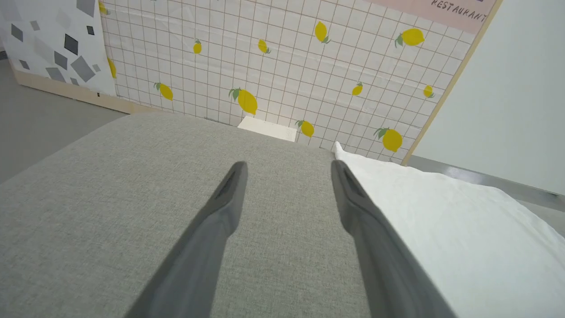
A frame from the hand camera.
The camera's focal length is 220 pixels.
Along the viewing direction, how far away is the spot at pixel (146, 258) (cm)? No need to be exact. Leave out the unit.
18
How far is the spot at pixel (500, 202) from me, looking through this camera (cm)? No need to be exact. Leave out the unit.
37
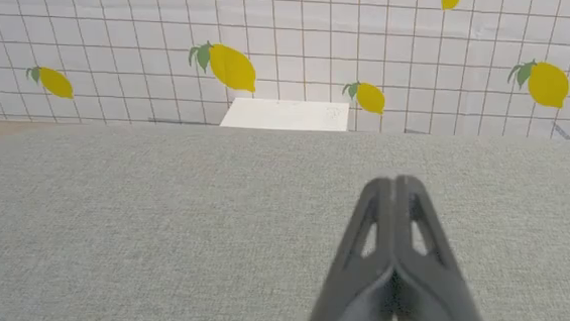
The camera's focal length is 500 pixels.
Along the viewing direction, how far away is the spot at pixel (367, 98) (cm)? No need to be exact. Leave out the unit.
96
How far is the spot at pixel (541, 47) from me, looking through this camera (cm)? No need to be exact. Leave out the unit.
84
